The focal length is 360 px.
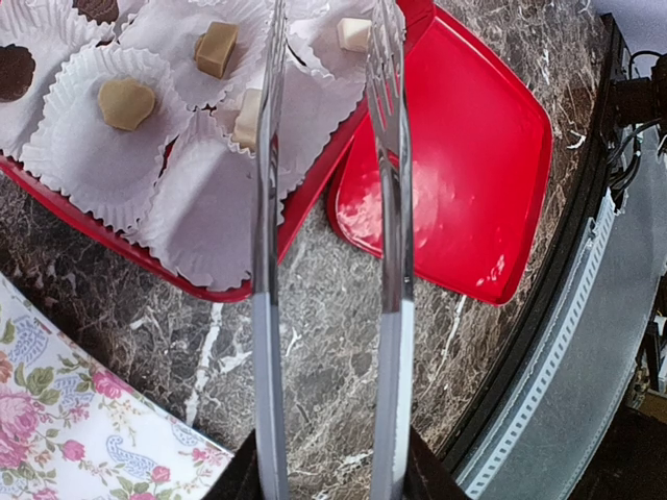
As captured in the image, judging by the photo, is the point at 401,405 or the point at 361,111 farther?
the point at 361,111

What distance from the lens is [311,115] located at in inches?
6.47

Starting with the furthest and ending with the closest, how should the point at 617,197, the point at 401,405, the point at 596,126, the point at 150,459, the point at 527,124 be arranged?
the point at 617,197, the point at 596,126, the point at 527,124, the point at 150,459, the point at 401,405

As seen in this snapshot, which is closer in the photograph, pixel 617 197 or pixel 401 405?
pixel 401 405

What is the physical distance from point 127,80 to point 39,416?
0.586ft

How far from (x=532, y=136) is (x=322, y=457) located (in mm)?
311

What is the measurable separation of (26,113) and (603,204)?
0.55 metres

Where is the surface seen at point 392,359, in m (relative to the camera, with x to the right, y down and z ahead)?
(0.014, 0.022, 0.069)

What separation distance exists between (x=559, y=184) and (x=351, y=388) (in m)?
0.28

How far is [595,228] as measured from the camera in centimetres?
33.6

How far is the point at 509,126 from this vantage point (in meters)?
0.26

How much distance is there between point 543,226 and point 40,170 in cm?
37.0

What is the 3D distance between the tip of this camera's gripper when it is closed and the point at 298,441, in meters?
0.14

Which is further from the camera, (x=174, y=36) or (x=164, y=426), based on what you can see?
(x=164, y=426)

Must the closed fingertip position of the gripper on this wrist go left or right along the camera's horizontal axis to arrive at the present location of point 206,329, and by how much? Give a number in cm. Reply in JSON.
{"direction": "left", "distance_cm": 6.4}

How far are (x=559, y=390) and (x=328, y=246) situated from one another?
35.9 cm

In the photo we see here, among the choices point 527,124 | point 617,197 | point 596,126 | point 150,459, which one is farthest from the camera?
point 617,197

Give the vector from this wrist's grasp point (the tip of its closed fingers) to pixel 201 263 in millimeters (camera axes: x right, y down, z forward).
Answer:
(-55, -49, 55)

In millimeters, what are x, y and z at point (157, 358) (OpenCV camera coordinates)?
(-87, 56, 168)

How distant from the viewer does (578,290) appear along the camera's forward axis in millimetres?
335

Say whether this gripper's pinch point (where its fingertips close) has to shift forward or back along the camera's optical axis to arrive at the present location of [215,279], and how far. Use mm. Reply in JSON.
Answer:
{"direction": "forward", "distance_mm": 52}

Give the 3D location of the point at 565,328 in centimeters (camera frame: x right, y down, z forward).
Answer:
(26.8, 8.6, 33.0)

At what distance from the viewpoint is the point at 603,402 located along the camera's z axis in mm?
446

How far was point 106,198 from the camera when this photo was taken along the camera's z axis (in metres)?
0.13

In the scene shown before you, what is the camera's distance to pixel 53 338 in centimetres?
14.1

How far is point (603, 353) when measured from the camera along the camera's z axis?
0.41 m

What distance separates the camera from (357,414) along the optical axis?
22.5 centimetres
